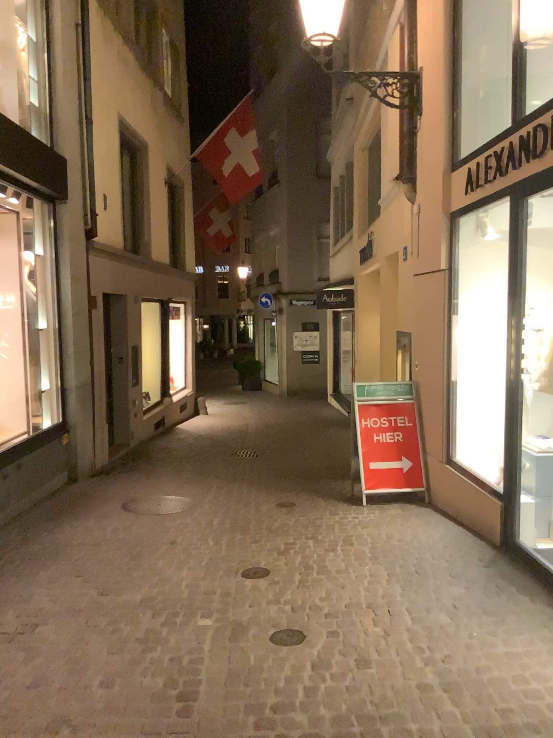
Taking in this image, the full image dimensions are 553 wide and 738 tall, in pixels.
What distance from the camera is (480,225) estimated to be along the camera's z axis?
4.44 m

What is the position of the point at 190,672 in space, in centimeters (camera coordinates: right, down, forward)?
(-40, 147, 290)

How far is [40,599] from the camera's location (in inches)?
146

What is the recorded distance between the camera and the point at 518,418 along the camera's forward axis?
13.6ft

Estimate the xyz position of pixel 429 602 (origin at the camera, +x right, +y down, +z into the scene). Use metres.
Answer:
(0.89, 1.40, 3.56)

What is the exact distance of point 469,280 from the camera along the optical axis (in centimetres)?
460

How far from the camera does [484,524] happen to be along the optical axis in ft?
14.6

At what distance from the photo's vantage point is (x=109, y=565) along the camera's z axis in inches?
169

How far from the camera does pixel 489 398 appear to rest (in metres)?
4.40

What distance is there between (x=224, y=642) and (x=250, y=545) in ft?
4.98

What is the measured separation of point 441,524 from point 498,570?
39.8 inches

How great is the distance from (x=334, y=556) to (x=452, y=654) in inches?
57.5

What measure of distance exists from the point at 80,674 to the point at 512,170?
3.88m

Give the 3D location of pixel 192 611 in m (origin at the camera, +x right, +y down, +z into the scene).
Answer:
(-0.48, 1.45, 3.56)

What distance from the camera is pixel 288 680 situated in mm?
2803

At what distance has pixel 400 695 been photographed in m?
2.67
